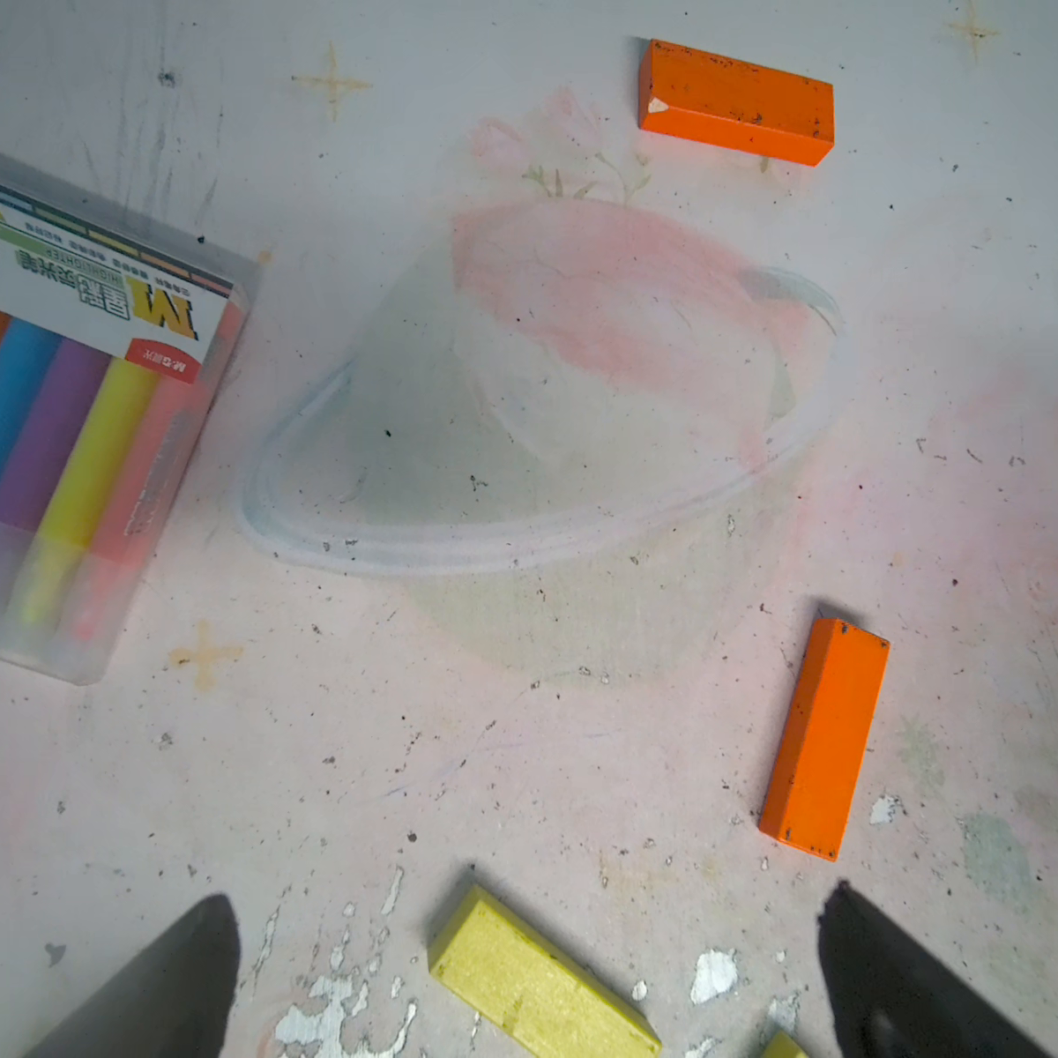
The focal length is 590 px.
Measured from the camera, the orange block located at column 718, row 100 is 25.9 centimetres away.
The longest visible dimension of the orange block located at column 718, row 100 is 9.1 centimetres.
